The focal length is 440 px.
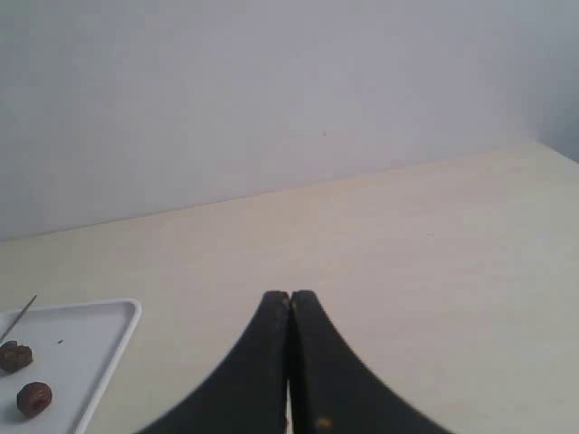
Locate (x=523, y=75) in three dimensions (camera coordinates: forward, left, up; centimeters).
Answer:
(61.3, -32.0, 16.9)

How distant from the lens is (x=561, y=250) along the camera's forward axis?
450mm

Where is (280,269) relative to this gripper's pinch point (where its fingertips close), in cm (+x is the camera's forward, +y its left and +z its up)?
(39.2, 0.9, -5.0)

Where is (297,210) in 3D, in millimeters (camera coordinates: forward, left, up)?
(632, -13, -16)

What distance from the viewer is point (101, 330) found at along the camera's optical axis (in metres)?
0.474

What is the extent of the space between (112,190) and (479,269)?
0.518 m

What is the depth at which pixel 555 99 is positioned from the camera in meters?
0.633

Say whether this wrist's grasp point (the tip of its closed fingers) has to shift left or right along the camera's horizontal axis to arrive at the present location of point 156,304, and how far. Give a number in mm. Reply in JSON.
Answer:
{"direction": "left", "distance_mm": 145}

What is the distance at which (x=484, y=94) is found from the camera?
625mm

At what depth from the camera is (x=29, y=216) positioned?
0.693 m

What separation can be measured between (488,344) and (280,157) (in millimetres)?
385

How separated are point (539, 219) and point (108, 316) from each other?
1.608 feet

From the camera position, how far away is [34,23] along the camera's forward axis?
556 mm

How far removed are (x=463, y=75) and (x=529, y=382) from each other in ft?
1.365

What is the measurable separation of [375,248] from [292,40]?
285 millimetres

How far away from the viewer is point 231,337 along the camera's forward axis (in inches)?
17.01

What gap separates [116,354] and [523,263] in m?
0.405

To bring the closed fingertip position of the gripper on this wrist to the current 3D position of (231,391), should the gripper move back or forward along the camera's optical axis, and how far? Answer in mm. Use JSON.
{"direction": "back", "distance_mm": 49}

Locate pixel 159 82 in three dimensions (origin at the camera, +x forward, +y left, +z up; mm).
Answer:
(597, 171, 155)

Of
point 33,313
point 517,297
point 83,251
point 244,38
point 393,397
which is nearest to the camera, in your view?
point 393,397

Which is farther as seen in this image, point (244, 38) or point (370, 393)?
point (244, 38)

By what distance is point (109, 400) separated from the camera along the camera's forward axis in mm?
389

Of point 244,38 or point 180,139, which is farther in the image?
point 180,139

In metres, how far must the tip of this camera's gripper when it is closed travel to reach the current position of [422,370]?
0.282

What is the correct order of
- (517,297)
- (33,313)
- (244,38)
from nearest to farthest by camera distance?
1. (517,297)
2. (33,313)
3. (244,38)

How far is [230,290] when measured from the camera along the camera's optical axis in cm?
49.6
